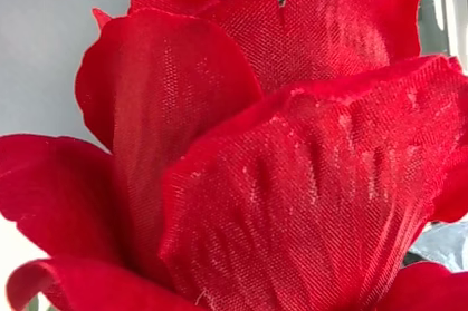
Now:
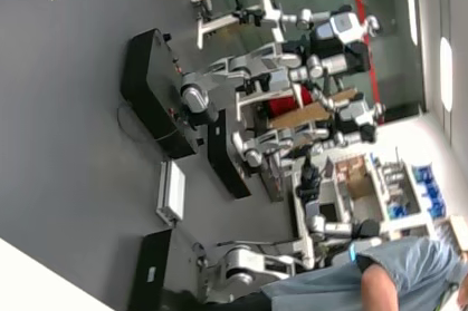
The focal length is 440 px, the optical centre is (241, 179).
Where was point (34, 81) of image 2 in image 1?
[54, 72]
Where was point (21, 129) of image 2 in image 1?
[43, 119]
